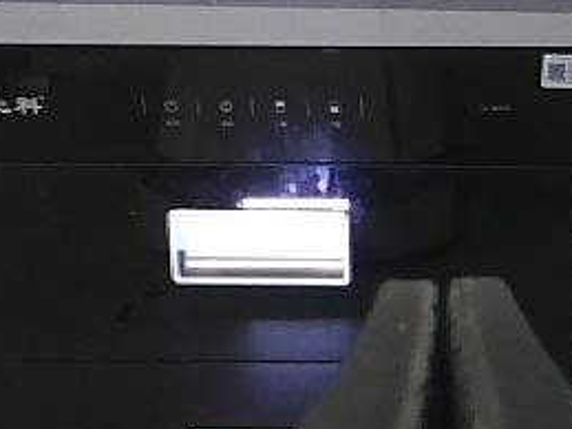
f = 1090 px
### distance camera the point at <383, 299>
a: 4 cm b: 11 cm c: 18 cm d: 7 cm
b

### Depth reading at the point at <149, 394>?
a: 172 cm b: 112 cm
b

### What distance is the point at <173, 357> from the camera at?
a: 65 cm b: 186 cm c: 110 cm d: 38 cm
c

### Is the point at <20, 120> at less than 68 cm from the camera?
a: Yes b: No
b

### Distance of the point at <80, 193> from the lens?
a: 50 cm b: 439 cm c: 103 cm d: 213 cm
c

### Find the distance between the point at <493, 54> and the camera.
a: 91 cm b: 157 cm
a

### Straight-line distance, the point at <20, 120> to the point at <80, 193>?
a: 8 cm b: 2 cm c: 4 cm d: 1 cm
a

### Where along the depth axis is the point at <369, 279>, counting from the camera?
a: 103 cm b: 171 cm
a

